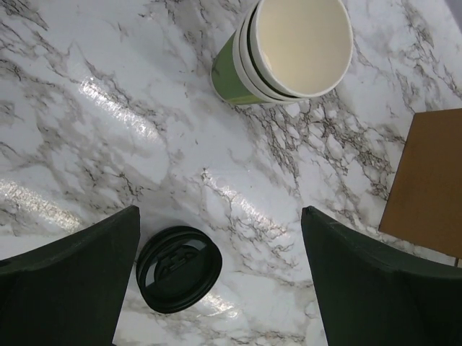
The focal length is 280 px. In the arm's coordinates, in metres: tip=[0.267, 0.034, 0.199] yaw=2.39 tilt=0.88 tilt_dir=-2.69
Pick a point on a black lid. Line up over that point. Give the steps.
Black lid: at (178, 266)
Spot straight below the gripper: (160, 182)
Gap right in the picture ≈ 0.013 m
Gap up in the picture ≈ -0.090 m
Picture right, in the arm's axes = (cos(yaw), sin(yaw)) = (cos(2.39), sin(2.39)) = (-0.731, 0.683)
Picture up, in the arm's axes = (-sin(yaw), cos(yaw)) = (-0.683, -0.731)
Move = gap right × picture right + gap up × picture up = 0.013 × (-0.731, 0.683) + (-0.090) × (-0.683, -0.731) = (0.052, 0.075) m
Goal = tip + move = (0.267, 0.034) + (0.052, 0.075) = (0.319, 0.109) m
Length of the move = √(0.052² + 0.075²) = 0.091 m
Lined up to begin with (within 0.02 m)? 0.091 ≥ 0.02, so no
